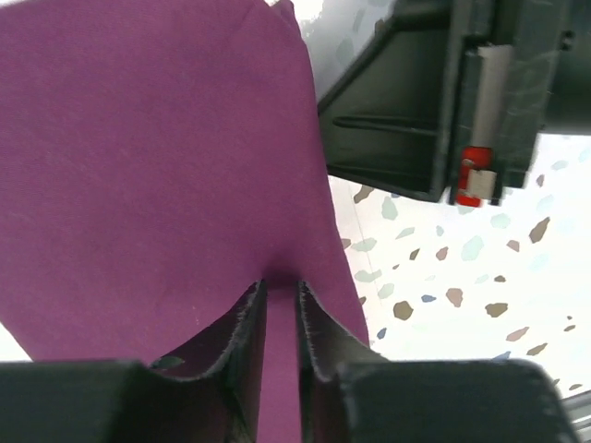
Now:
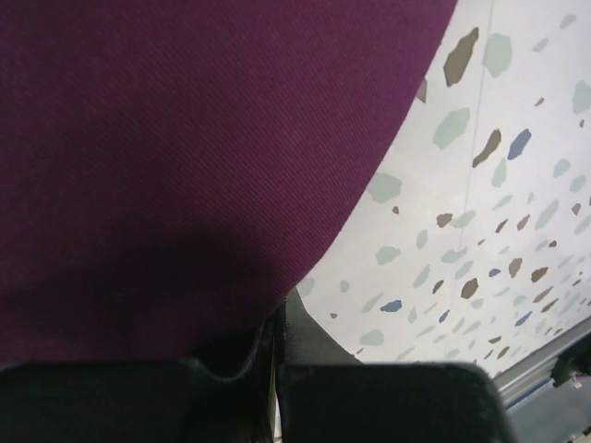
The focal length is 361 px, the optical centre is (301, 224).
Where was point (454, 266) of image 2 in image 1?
[373, 286]
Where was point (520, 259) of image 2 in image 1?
[458, 290]
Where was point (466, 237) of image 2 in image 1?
[375, 261]
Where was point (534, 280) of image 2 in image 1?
[492, 314]
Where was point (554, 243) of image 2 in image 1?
[501, 278]
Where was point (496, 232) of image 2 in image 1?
[410, 259]
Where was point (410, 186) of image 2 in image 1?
hidden
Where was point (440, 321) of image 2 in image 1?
[379, 337]
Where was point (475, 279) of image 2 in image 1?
[405, 301]
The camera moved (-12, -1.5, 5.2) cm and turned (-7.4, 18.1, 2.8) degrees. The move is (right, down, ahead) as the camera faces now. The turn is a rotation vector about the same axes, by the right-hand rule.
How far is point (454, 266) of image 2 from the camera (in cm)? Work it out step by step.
Match in image 1: (373, 286)
Lens distortion: small
Without the rotation = (373, 286) rotated by (7.4, -18.1, -2.8) degrees = (259, 237)
Parallax in x = 259 − 454 = -195 px
Pixels from centre = 259 − 301 = -42 px
Depth = (focal length × move right − pixels from centre × move ahead) ÷ parallax = (361 × (-12) − (-42) × 5.2) ÷ (-195) = (-4332 − (-218.4)) ÷ (-195) = -4113.6 ÷ (-195) = 21.1 cm
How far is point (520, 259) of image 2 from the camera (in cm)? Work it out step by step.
Match in image 1: (458, 290)
Lens distortion: small
Without the rotation = (458, 290) rotated by (7.4, -18.1, -2.8) degrees = (336, 235)
Parallax in x = 336 − 520 = -184 px
Pixels from centre = 336 − 301 = 35 px
Depth = (focal length × move right − pixels from centre × move ahead) ÷ parallax = (361 × (-12) − 35 × 5.2) ÷ (-184) = (-4332 − 182) ÷ (-184) = -4514 ÷ (-184) = 24.5 cm
